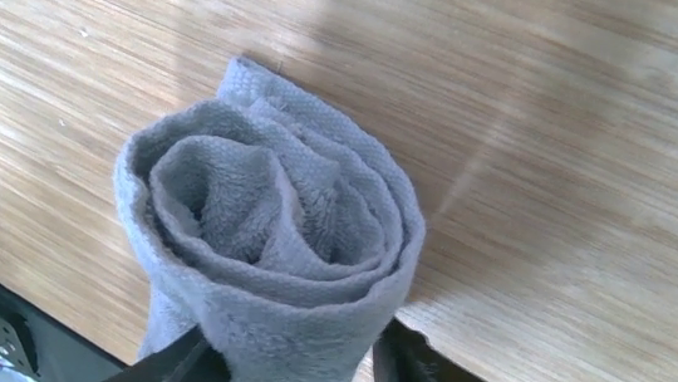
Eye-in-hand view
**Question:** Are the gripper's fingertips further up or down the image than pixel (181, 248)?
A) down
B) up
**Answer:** A

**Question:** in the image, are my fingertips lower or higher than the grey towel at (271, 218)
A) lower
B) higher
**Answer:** A

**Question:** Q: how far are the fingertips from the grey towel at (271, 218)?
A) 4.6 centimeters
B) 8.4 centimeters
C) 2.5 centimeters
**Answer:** A

